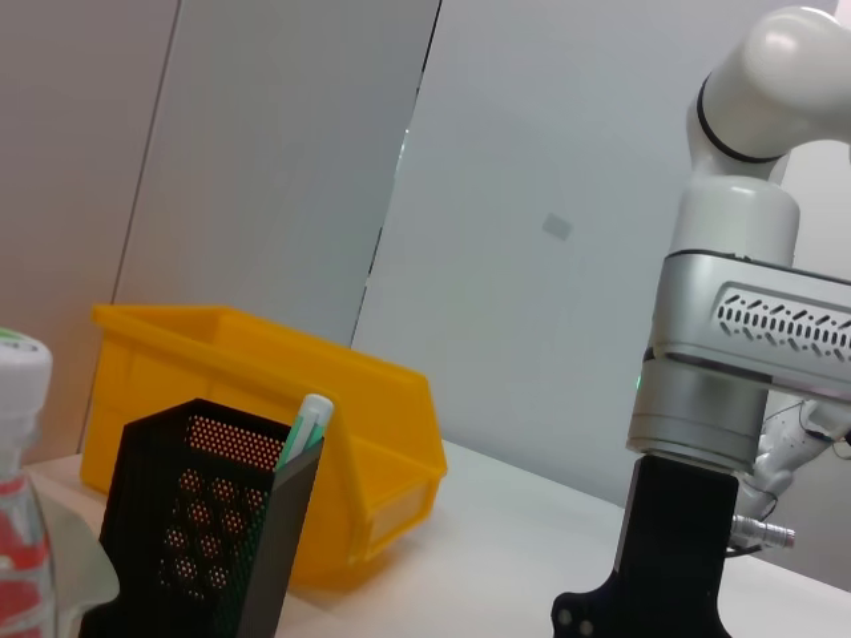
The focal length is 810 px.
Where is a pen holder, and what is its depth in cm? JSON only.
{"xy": [202, 519], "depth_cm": 34.9}
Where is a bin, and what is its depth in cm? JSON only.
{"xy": [166, 355], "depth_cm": 50.3}
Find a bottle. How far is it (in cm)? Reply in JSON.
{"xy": [28, 598], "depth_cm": 17.9}
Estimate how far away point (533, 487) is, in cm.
81.9
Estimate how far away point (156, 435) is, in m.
0.352
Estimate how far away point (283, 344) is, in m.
0.617
